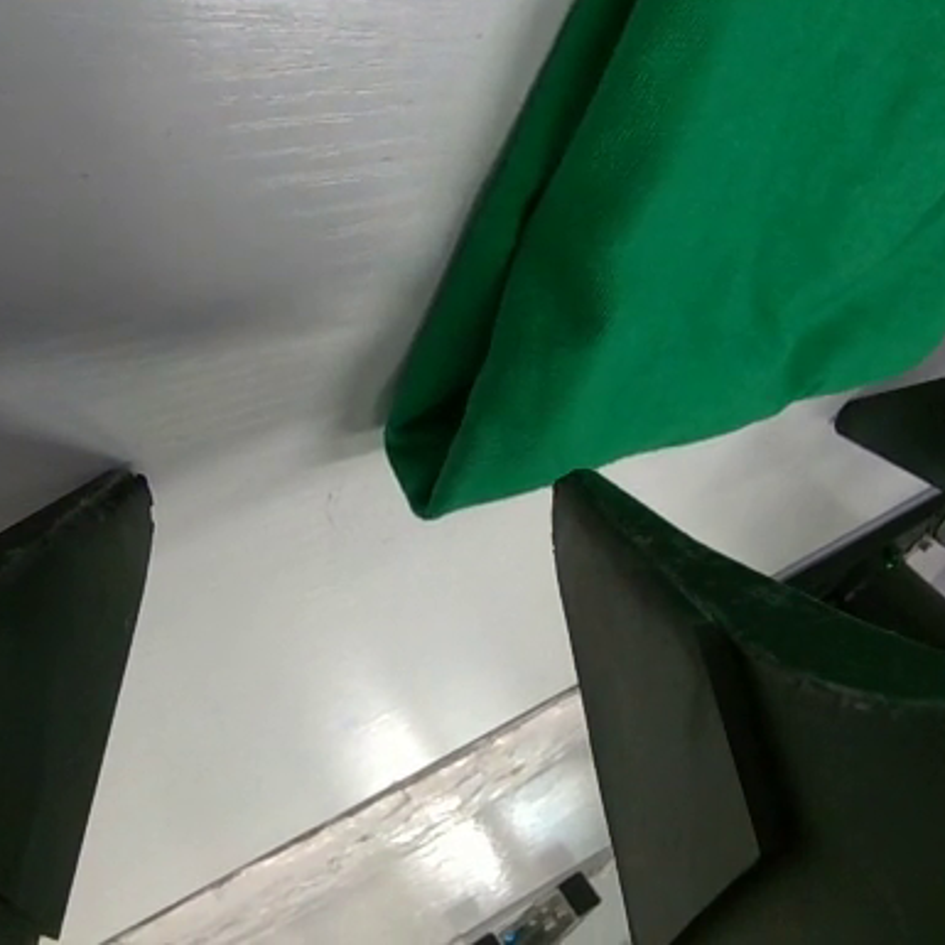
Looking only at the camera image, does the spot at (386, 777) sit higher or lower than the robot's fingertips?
Lower.
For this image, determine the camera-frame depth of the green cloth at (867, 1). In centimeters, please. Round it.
15 centimetres.
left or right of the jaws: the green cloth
Right.
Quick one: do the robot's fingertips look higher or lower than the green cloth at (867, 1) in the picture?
Lower.
